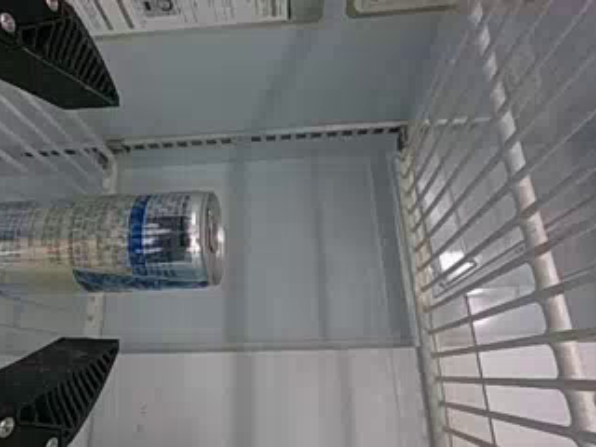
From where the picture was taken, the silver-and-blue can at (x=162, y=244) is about 193 mm away.
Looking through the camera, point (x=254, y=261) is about 378 mm away.
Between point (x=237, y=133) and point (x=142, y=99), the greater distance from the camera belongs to point (x=237, y=133).
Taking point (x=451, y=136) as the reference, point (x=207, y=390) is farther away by 53 mm.
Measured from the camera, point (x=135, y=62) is 280 mm away.
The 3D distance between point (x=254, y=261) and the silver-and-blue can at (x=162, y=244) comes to 189 mm.
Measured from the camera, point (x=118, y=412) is 313 mm away.
